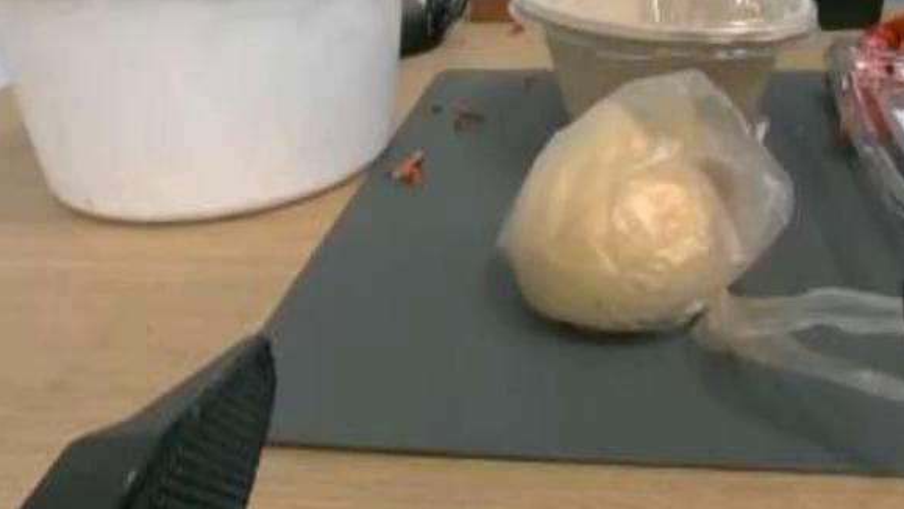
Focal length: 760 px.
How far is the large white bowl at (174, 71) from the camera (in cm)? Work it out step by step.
Real size: about 18.4 cm
Endpoints: (12, 82), (397, 58)
Size in the image = sqrt((397 - 12)^2 + (82 - 58)^2) = 386 px
Depth = focal length * real size / size in the image = 760 * 18.4 / 386 = 36.2 cm
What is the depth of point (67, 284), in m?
0.327
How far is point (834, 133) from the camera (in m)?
0.427
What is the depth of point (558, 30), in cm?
36.9
